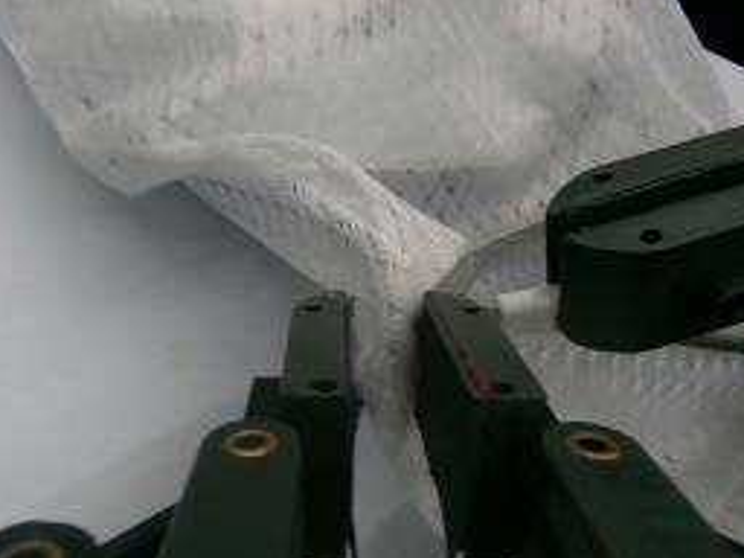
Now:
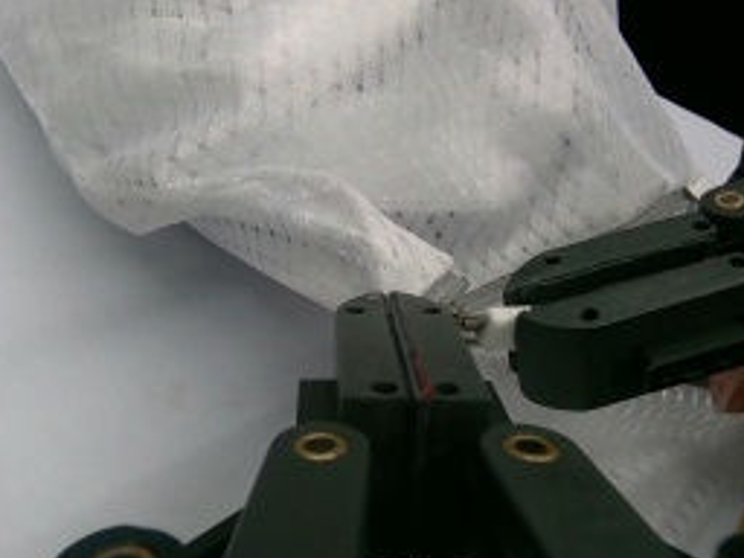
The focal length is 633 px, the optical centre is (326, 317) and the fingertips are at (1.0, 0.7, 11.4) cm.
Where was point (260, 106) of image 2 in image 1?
[258, 55]
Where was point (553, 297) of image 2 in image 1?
[605, 219]
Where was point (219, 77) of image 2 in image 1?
[212, 22]
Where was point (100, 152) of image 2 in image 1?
[86, 106]
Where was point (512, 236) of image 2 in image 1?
[529, 190]
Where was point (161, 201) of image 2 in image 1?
[153, 160]
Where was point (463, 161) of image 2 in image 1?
[479, 111]
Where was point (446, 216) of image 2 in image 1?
[458, 171]
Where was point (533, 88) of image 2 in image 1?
[558, 27]
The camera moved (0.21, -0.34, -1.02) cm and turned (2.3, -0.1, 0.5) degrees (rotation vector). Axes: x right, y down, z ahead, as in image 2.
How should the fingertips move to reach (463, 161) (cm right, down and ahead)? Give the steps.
Match in image 1: (479, 111)
Lens distortion: small
Corrected for the turn = (479, 111) rotated by (-2.3, 0.1, -0.5) degrees = (477, 137)
Parallax in y = 137 − 161 = -24 px
Pixels from centre = 137 − 317 = -180 px
Depth = (focal length × move down − pixels from centre × move ahead) / parallax = (633 × (-0.34) − (-180) × (-1.02)) / (-24) = (-215.22 − 183.6) / (-24) = -398.82 / (-24) = 16.6 cm
Right of the camera = (x − centre x) × depth / focal length = (463 − 326) × 16.6 / 633 = 3.6 cm
Down from the camera = (y − centre y) × depth / focal length = (161 − 317) × 16.6 / 633 = -4.1 cm
Offset = (right, down, depth) − fingertips = (3.6, -4.1, 16.6) − (1.0, 0.7, 11.4) = (2.6, -4.8, 5.2) cm
Would the fingertips close on that exact spot? no
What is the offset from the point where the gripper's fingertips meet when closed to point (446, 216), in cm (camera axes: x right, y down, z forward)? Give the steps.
Match in image 1: (458, 171)
Lens distortion: small
Corrected for the turn = (458, 171) rotated by (-2.3, 0.1, -0.5) degrees = (457, 196)
Parallax in y = 196 − 216 = -20 px
Pixels from centre = 196 − 317 = -121 px
Depth = (focal length × move down − pixels from centre × move ahead) / parallax = (633 × (-0.34) − (-121) × (-1.02)) / (-20) = (-215.22 − 123.42) / (-20) = -338.64 / (-20) = 16.9 cm
Right of the camera = (x − centre x) × depth / focal length = (446 − 326) × 16.9 / 633 = 3.2 cm
Down from the camera = (y − centre y) × depth / focal length = (216 − 317) × 16.9 / 633 = -2.7 cm
Offset = (right, down, depth) − fingertips = (3.2, -2.7, 16.9) − (1.0, 0.7, 11.4) = (2.2, -3.4, 5.5) cm
Would the fingertips close on that exact spot? no
